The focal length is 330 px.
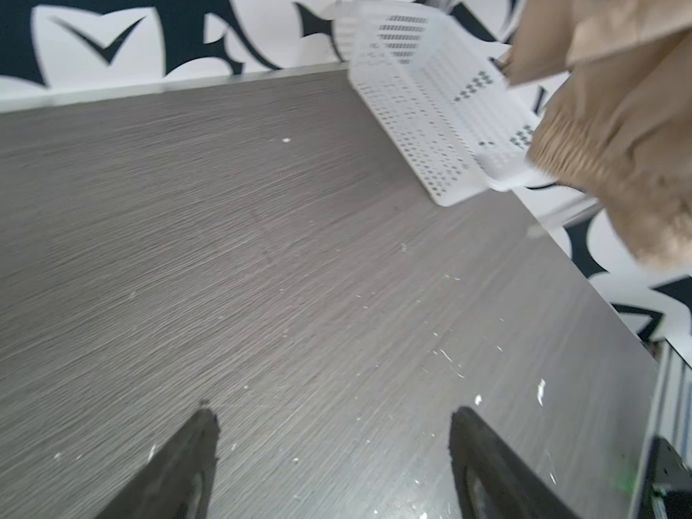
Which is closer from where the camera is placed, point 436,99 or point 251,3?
point 251,3

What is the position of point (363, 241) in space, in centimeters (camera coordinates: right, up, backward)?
(2.2, 2.2, -42.2)

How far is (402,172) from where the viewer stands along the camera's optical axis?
0.518m

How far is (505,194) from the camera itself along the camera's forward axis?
626 millimetres

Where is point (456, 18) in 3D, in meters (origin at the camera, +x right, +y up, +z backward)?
(0.221, 0.456, -0.651)

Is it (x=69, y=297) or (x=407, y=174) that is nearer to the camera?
(x=69, y=297)

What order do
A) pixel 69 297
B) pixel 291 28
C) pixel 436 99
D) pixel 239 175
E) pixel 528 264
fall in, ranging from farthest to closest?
pixel 436 99, pixel 528 264, pixel 291 28, pixel 239 175, pixel 69 297

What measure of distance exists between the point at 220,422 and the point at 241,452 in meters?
0.028

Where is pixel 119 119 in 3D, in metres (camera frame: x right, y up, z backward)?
(-0.250, 0.145, -0.340)

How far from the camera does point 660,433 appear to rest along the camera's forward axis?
20.43 inches

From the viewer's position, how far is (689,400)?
59.0 centimetres

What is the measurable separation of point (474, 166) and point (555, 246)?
1.017ft

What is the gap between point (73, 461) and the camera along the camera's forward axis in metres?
0.221

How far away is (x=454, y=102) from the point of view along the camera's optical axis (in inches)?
25.03

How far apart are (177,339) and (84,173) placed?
18.0cm

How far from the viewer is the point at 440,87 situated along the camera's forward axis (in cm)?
64.4

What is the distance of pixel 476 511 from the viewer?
0.279ft

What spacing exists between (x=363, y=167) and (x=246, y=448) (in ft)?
1.190

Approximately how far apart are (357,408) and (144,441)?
0.597ft

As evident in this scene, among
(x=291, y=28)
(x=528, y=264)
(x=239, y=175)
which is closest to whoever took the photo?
(x=239, y=175)

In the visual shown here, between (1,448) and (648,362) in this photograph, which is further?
(648,362)

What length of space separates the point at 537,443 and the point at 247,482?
0.339 m

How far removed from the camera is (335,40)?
0.561 meters
